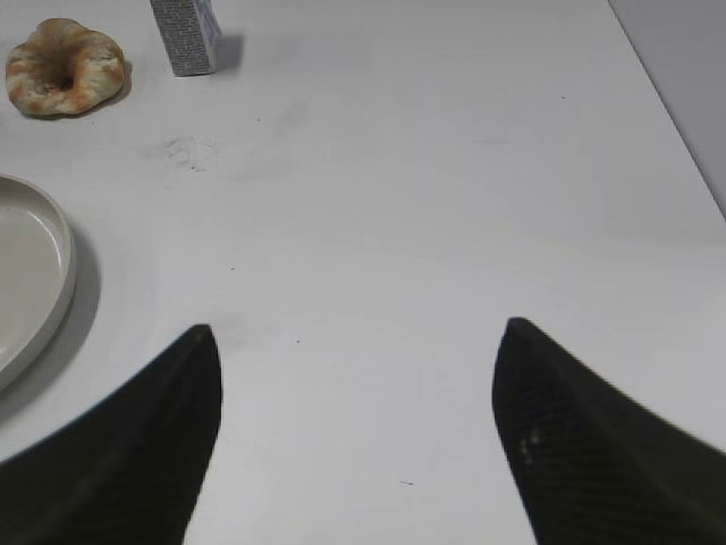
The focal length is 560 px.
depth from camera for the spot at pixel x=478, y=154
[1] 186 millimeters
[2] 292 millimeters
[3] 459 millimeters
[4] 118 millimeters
3
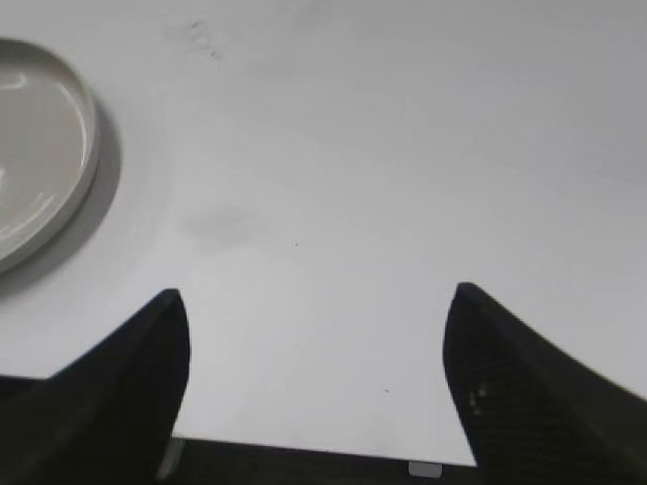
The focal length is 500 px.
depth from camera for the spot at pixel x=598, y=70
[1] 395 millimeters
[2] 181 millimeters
1
